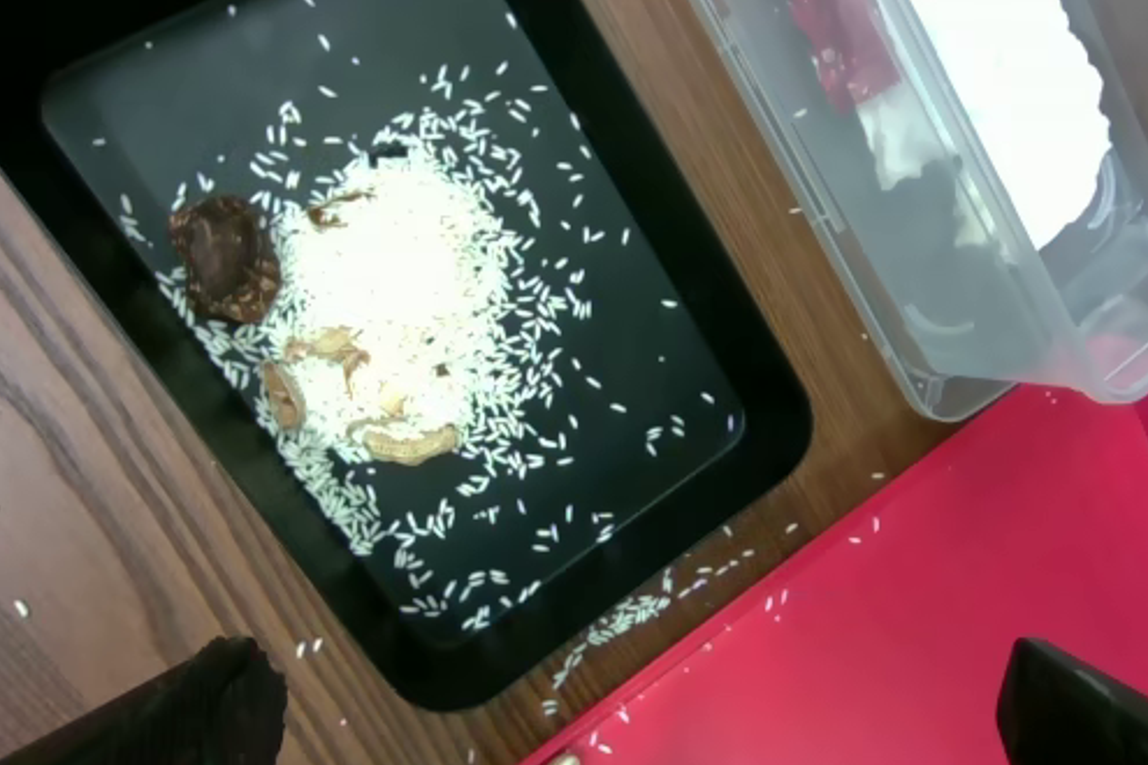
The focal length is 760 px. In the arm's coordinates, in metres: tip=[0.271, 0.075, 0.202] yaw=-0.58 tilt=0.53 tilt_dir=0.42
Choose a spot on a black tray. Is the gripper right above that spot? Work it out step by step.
Black tray: at (119, 119)
Where the gripper would land: (474, 488)
Gap right in the picture ≈ -0.124 m
Gap up in the picture ≈ 0.131 m
Picture right, in the arm's axes = (cos(yaw), sin(yaw)) = (cos(-0.58), sin(-0.58)) = (0.836, -0.548)
Picture up, in the arm's axes = (-sin(yaw), cos(yaw)) = (0.548, 0.836)
Move = gap right × picture right + gap up × picture up = -0.124 × (0.836, -0.548) + 0.131 × (0.548, 0.836) = (-0.032, 0.177) m
Goal = tip + move = (0.271, 0.075) + (-0.032, 0.177) = (0.239, 0.252) m
Length of the move = √((-0.032)² + 0.177²) = 0.180 m
Lined up (within 0.02 m)? 0.180 ≥ 0.02, so no
